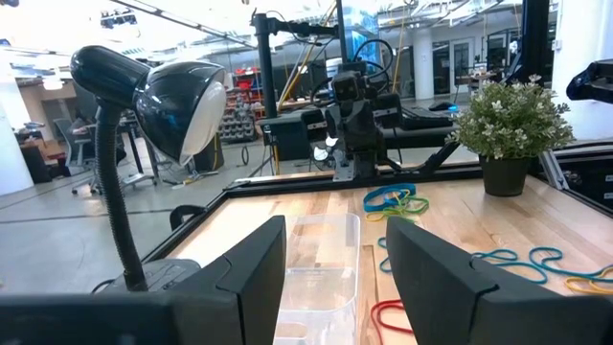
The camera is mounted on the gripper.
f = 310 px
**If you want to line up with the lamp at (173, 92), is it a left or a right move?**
left

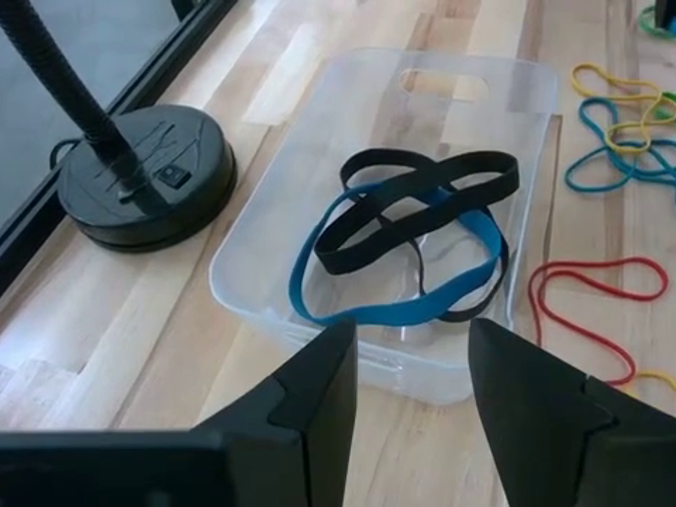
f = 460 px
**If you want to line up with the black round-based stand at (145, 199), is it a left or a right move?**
left

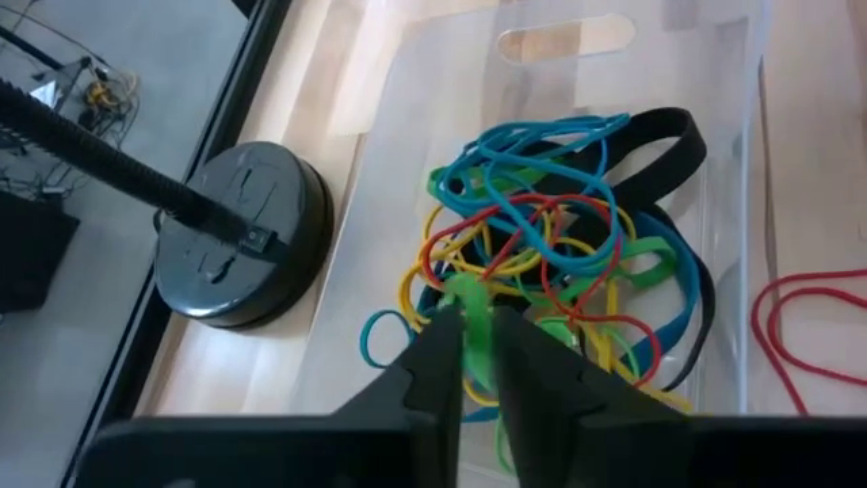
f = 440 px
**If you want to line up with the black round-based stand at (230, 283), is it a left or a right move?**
left

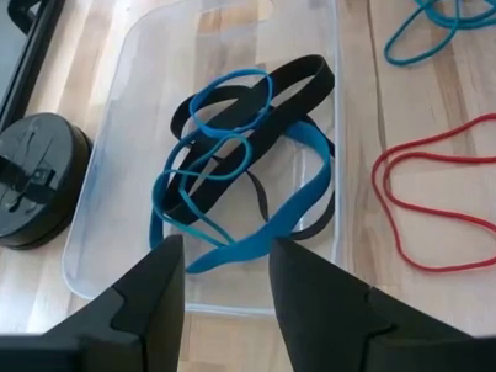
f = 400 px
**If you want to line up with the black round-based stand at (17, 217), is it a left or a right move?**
left

